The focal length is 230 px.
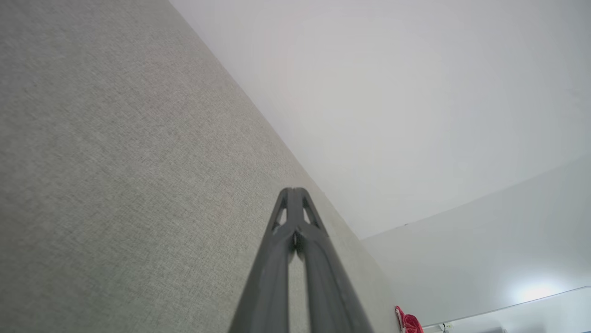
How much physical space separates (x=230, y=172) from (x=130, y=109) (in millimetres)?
110

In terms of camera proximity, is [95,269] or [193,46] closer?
[95,269]

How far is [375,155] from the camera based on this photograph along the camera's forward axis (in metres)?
0.648

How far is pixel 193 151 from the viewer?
0.743ft

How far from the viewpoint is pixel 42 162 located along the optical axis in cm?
12.6

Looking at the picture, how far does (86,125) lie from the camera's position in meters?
0.155

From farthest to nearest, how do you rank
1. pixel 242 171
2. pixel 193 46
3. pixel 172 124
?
pixel 193 46 > pixel 242 171 > pixel 172 124

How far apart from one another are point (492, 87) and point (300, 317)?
0.613m

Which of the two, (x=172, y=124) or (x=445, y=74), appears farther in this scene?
(x=445, y=74)

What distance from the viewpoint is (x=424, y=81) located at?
0.507 m

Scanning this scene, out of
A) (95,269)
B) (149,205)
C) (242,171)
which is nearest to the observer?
(95,269)

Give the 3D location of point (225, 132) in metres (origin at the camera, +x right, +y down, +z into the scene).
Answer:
(-0.085, -0.032, 0.288)

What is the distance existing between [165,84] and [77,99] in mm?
93

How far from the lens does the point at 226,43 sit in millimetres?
525

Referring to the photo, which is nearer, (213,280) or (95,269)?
(95,269)

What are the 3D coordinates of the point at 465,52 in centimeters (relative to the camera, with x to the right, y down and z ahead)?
(36.0, -21.8, 45.4)

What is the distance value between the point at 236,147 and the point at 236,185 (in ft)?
0.189

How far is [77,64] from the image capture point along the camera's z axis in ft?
0.564

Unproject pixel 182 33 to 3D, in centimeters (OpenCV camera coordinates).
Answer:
(-16.7, -18.7, 34.0)

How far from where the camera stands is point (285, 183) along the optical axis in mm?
351

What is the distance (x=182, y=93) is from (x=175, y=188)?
4.85 inches

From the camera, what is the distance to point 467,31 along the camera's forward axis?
433 mm

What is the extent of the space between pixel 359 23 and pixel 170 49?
1.266 feet
